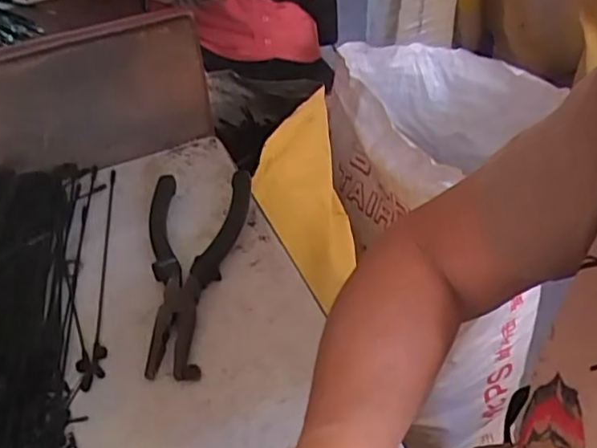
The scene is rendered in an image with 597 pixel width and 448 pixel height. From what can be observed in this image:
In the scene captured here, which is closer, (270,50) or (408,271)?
(408,271)

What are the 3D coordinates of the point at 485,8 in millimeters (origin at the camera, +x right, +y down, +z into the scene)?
(635, -730, 2113)

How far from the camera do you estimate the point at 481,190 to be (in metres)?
0.316

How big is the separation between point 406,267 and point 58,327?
0.237 m

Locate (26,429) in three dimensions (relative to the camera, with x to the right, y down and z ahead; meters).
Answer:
(-0.155, 0.117, 0.365)

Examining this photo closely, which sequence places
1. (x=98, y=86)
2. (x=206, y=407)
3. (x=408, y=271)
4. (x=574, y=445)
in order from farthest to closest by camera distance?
1. (x=98, y=86)
2. (x=206, y=407)
3. (x=408, y=271)
4. (x=574, y=445)

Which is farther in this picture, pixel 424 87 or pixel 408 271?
pixel 424 87

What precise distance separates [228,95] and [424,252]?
514mm

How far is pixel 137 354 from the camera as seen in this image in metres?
0.407

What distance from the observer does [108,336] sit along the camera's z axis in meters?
0.419

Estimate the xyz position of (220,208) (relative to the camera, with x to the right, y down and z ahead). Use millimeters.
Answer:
(-61, -12, 496)

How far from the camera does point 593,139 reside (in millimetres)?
263

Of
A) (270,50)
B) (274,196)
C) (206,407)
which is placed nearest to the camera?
(206,407)

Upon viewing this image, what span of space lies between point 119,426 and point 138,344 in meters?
0.058

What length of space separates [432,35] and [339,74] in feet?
3.941

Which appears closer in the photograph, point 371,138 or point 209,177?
point 209,177

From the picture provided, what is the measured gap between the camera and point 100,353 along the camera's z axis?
404 mm

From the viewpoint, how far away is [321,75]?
3.421 ft

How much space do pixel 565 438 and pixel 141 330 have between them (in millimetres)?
272

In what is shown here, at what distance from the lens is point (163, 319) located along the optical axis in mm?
413

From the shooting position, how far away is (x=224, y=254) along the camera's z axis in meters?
0.455

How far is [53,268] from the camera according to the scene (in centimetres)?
45.4

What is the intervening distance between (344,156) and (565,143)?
24.85 inches
